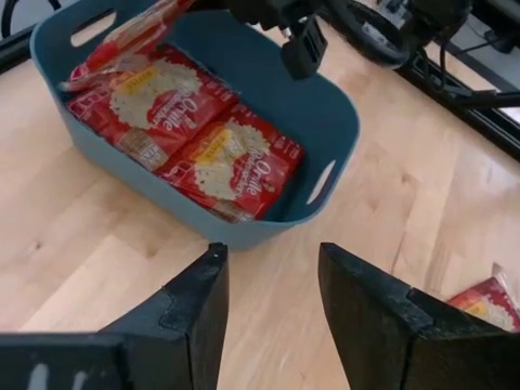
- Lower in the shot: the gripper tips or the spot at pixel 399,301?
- the spot at pixel 399,301
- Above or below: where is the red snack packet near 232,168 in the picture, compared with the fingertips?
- above
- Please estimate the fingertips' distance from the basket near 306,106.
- 0.300 metres
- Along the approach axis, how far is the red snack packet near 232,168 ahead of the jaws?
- 0.244 metres
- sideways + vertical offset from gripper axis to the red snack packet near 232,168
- left 0.024 metres, then down 0.036 metres
